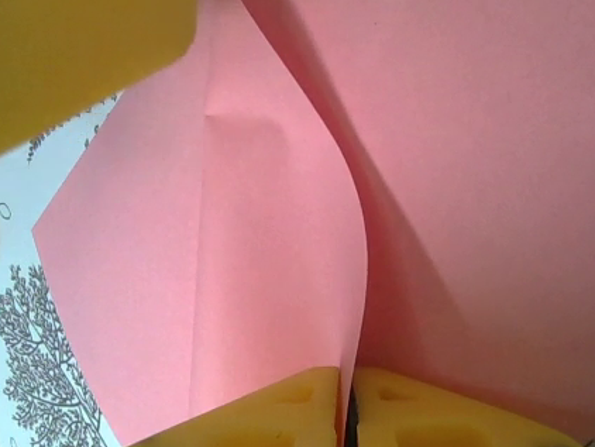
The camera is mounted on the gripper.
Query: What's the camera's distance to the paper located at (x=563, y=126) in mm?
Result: About 67 millimetres.
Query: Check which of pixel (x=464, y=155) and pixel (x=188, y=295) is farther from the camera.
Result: Pixel (x=188, y=295).
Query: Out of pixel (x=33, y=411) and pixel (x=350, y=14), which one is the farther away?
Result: Pixel (x=33, y=411).
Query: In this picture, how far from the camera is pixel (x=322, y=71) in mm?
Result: About 86 millimetres.
